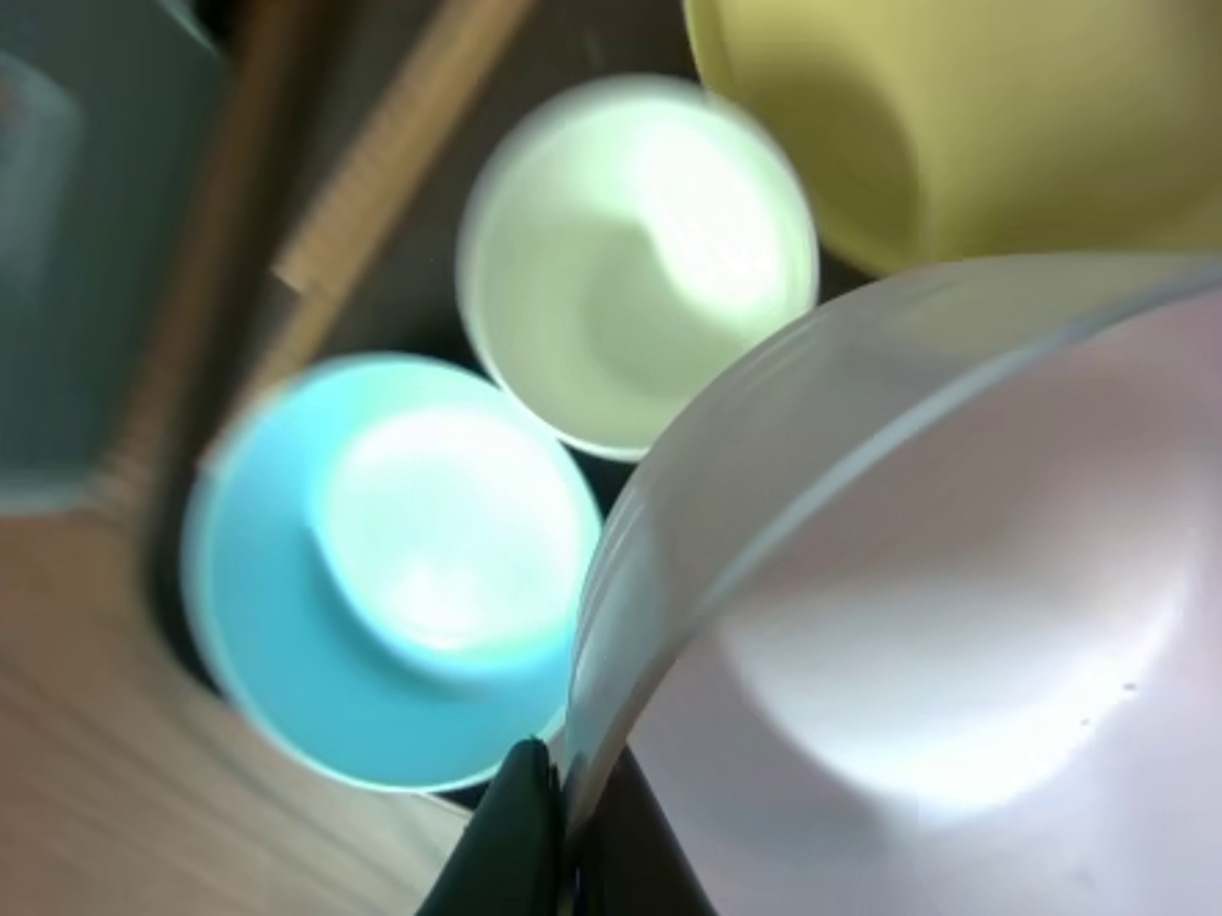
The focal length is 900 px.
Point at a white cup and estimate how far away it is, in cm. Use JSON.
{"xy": [635, 260], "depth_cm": 26.5}
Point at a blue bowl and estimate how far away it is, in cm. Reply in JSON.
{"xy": [390, 727], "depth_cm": 26.9}
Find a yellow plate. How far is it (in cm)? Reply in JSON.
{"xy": [997, 125], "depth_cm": 24.8}
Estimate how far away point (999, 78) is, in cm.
24.7
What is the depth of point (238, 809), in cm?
31.1
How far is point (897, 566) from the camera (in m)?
0.142
